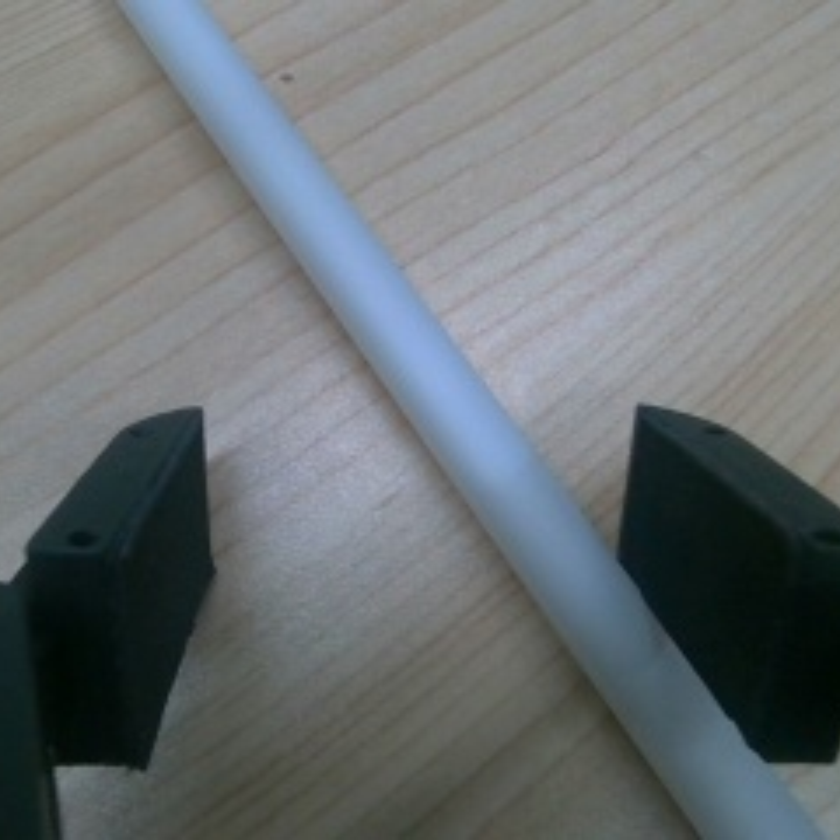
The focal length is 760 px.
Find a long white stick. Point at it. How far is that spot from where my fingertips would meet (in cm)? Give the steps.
Where the fingertips would meet: pixel (404, 470), depth: about 11.4 cm
Long white stick: pixel (729, 792), depth: about 8.2 cm
Ahead = object depth - fingertip depth = 8.2 - 11.4 = -3.2 cm
Right of the fingertips: about 3.3 cm
Down from the fingertips: about 3.3 cm
Straight-line distance = sqrt(ahead^2 + right^2 + down^2) = sqrt((-3.2)^2 + 3.3^2 + 3.3^2) = 5.7 cm
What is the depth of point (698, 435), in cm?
8.4
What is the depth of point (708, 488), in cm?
7.7
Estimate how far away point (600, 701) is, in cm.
10.4
